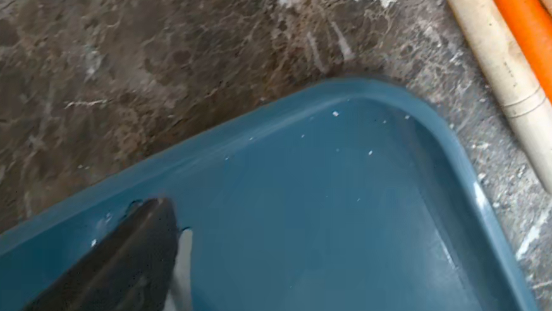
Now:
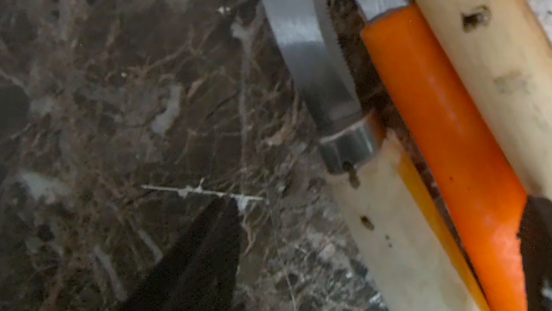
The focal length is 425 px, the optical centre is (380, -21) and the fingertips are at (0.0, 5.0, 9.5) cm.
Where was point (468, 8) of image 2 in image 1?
out of view
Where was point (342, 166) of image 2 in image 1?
out of view
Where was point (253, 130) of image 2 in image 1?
out of view
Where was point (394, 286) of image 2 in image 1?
[469, 8]
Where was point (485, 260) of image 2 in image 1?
[508, 7]
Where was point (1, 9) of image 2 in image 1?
out of view
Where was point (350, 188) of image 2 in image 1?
out of view
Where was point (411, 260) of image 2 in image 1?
out of view
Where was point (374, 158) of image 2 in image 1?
out of view
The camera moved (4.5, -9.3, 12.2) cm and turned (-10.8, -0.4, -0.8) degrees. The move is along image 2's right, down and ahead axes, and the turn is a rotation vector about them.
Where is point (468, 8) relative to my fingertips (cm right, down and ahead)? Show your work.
Same point in image 1: out of view, so can't triangulate
Estimated depth ≈ 8.8 cm
Right of the camera = (x - centre x) · depth / focal length = (468 - 380) · 8.8 / 425 = 1.8 cm
Down from the camera = (y - centre y) · depth / focal length = (8 - (-21)) · 8.8 / 425 = 0.6 cm
From the fingertips = (right, down, depth) - fingertips = (1.8, 0.6, 8.8) - (0.0, 5.0, 9.5) = (1.8, -4.4, -0.7) cm
Between the fingers? no
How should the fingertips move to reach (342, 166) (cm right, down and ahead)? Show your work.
Same point in image 1: out of view, so can't triangulate
Estimated depth ≈ 10.0 cm
Right of the camera ≈ -0.9 cm
Down from the camera ≈ 4.1 cm
From the fingertips = (right, down, depth) - fingertips = (-0.9, 4.1, 10.0) - (0.0, 5.0, 9.5) = (-0.9, -0.9, 0.5) cm
Between the fingers? maybe
